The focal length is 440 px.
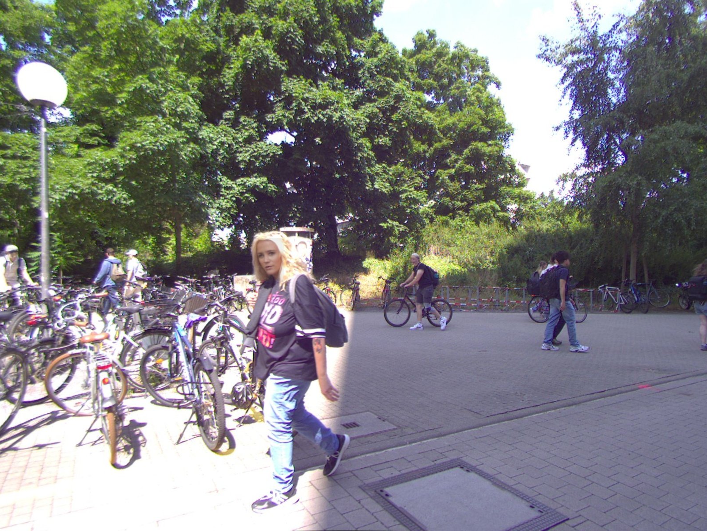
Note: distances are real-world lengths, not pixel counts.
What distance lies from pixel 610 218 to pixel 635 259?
4018 millimetres

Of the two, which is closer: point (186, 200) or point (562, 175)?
point (186, 200)

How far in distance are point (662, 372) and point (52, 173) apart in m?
16.5

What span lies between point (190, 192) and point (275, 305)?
39.5 ft

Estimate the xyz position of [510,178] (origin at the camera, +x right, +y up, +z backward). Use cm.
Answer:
(1038, 553, -2906)

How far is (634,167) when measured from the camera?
14.5 metres

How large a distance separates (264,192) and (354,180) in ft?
11.3

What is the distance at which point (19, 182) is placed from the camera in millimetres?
16822

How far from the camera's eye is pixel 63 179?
11846 mm

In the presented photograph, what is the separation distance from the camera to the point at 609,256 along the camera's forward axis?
18.7 m

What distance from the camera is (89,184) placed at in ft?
41.4

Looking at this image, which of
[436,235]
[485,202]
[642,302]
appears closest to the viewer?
[642,302]

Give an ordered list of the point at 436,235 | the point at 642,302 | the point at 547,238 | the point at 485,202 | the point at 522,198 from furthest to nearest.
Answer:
the point at 522,198 → the point at 485,202 → the point at 436,235 → the point at 547,238 → the point at 642,302

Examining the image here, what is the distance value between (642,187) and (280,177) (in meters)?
12.0

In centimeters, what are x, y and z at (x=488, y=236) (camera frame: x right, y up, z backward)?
(659, 138, -2139)

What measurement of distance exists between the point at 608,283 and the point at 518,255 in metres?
3.80

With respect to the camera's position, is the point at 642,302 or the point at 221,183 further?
the point at 642,302

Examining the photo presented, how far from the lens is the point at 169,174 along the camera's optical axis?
1550 centimetres

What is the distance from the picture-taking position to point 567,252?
1847 cm

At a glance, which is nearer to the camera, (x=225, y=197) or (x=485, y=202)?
(x=225, y=197)

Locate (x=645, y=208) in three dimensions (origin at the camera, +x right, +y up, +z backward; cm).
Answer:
(987, 185, -1488)

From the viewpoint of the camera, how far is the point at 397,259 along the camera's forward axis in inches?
783

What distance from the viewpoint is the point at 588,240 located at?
59.8 ft
